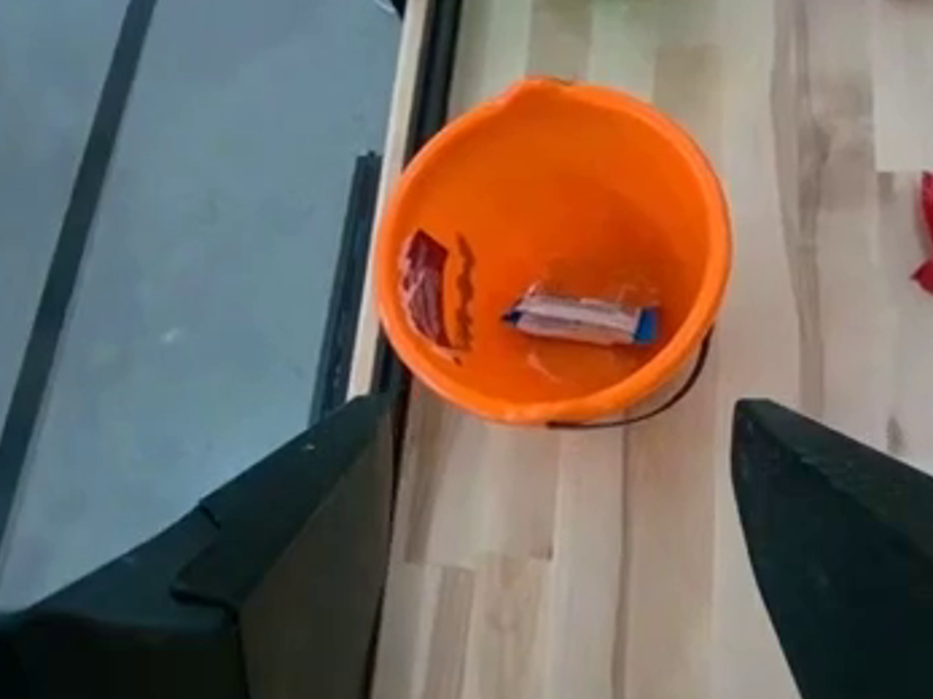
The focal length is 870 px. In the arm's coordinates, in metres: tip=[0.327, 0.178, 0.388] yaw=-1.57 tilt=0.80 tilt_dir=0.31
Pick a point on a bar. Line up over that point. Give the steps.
Bar: pixel (579, 315)
Spot straight below the gripper: (739, 598)
Gap right in the image ≈ -0.070 m
Gap up in the image ≈ 0.154 m
Image right, in the arm's axes = (cos(yaw), sin(yaw)) = (cos(-1.57), sin(-1.57)) = (0.001, -1.000)
Image up, in the arm's axes = (-sin(yaw), cos(yaw)) = (1.000, 0.001)
Move = gap right × image right + gap up × image up = -0.070 × (0.001, -1.000) + 0.154 × (1.000, 0.001) = (0.154, 0.070) m
Goal = tip + move = (0.327, 0.178) + (0.154, 0.070) = (0.481, 0.248) m
Distance to move = √(0.154² + 0.070²) = 0.169 m
Lined up already (within 0.02 m)? 0.169 ≥ 0.02, so no
